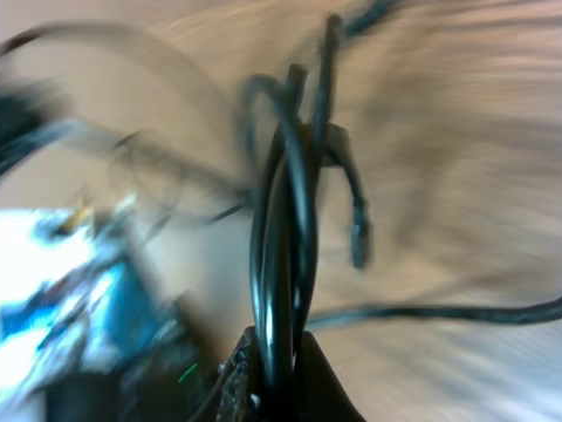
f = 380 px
the spot at pixel column 83, row 134 further from lens than the spot at pixel column 199, row 291
Answer:
Yep
Range to the spot at pixel column 240, row 49? Reply in plain English.
Answer:
Seen from the camera, the spot at pixel column 240, row 49 lies at a depth of 33cm.
At what distance from the camera does the spot at pixel column 482, row 287 appear? Reply in plain English.
Answer:
As far as I can tell, the spot at pixel column 482, row 287 is 15cm from the camera.
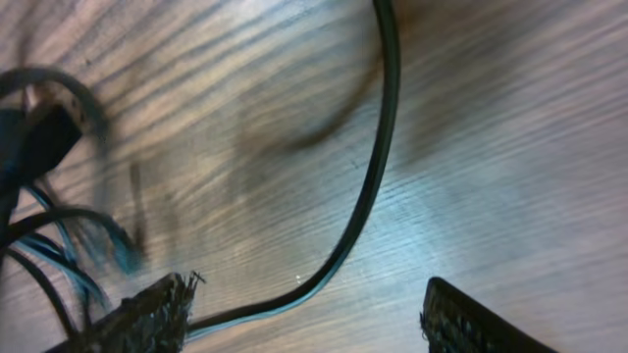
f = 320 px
the spot at pixel column 617, row 125 further from lens than the spot at pixel column 607, row 277
Answer:
Nope
Range to the spot at pixel column 457, row 41? Reply in plain English.
Answer:
Seen from the camera, the spot at pixel column 457, row 41 lies at a depth of 10cm.
At what distance from the camera does the spot at pixel column 517, row 308 appear? Reply in plain English.
Answer:
As far as I can tell, the spot at pixel column 517, row 308 is 15cm from the camera.
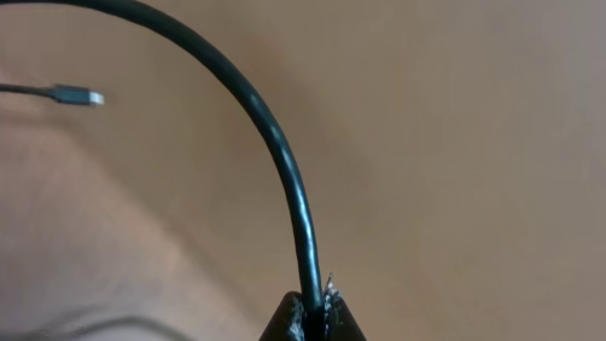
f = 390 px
the spot at pixel column 202, row 81 further from lens than the spot at pixel column 184, row 287
Answer:
Nope
Range to the spot at pixel column 17, row 188? Reply in plain English.
Answer:
Seen from the camera, the spot at pixel column 17, row 188 lies at a depth of 34cm.
At what distance from the camera does the spot at pixel column 231, row 44 appear? Reply in plain English.
Answer:
As far as I can tell, the spot at pixel column 231, row 44 is 26cm from the camera.
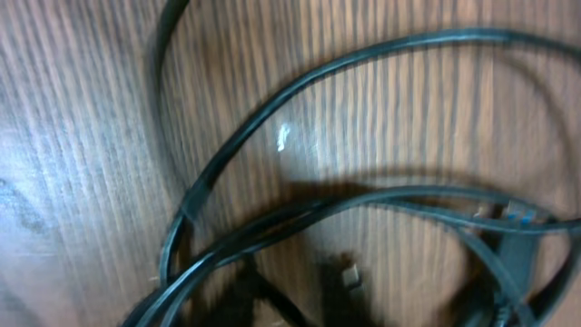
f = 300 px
Range to the spot at pixel column 217, row 21? Reply in plain English.
Answer:
Seen from the camera, the spot at pixel column 217, row 21 lies at a depth of 9cm.
At what distance from the camera does the spot at pixel column 31, row 232 appear? Reply in plain English.
Answer:
As far as I can tell, the spot at pixel column 31, row 232 is 10cm from the camera.
